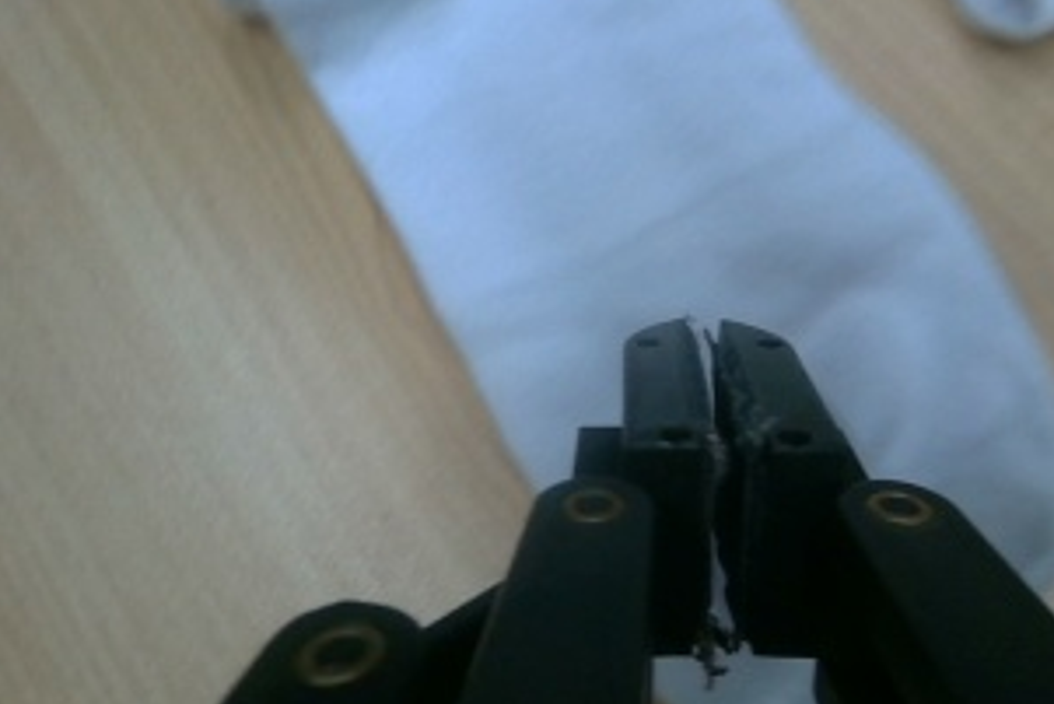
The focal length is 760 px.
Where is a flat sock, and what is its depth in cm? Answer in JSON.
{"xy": [674, 232], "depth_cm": 13.1}
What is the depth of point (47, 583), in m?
0.116
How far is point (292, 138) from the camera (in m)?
0.136
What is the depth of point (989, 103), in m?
0.140
